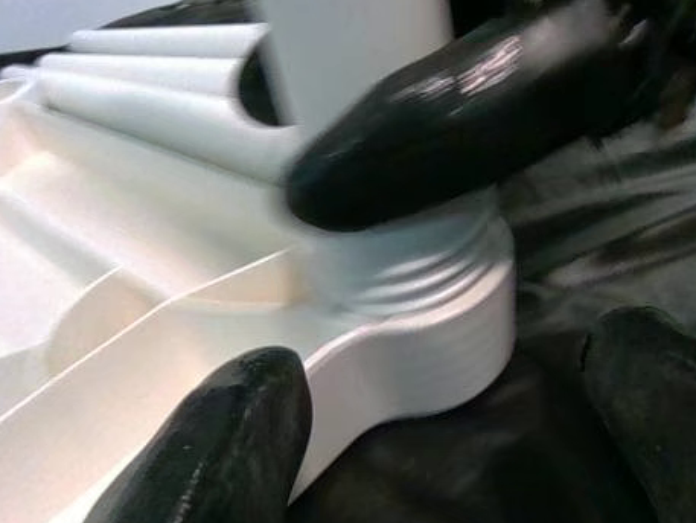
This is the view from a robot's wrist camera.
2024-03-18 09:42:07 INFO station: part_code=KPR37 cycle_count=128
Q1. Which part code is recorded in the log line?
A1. The recorded part code is KPR37.

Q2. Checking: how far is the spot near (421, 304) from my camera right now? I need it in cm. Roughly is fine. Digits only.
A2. 13

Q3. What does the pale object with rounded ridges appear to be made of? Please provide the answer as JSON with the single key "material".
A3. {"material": "plastic"}

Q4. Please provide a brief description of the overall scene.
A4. The photograph is a close-up of a white, moulded-looking object with thin walls, rounded ridges and a curved end. A white cylindrical piece with ring-like ridges stands at the curved end, with glossy black gripper fingers close by. Dark, wrinkled material is visible in the background.

